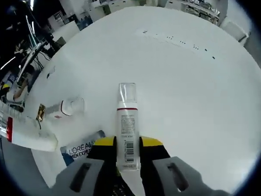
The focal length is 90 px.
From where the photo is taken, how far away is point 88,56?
0.234 metres

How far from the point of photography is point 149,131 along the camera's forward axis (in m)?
0.123

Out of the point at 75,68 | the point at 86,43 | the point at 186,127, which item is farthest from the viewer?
the point at 86,43

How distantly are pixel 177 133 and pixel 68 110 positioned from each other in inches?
7.54

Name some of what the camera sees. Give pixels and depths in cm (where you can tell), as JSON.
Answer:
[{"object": "slim bottle", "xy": [126, 125], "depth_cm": 10.5}, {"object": "white desk", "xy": [195, 100], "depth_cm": 12.6}, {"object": "sachet", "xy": [82, 150], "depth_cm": 12.5}, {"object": "small clear-capped bottle", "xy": [68, 107]}, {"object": "large white bottle", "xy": [23, 131]}]

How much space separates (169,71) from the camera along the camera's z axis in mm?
158

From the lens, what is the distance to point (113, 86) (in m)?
0.168

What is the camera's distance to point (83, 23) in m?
2.226

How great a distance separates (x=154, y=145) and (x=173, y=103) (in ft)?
0.256

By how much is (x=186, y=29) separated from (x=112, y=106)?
1.203 ft

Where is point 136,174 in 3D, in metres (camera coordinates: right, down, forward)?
(0.009, 0.109, 0.098)

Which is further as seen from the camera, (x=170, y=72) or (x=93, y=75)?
(x=93, y=75)

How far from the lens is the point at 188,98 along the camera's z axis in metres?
0.130

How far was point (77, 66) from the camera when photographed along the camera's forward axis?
8.91 inches

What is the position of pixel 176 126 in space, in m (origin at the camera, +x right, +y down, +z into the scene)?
(0.067, 0.042, 0.117)

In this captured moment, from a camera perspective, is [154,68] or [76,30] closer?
[154,68]

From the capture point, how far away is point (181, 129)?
4.50 inches

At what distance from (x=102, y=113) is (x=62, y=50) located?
46.5 cm
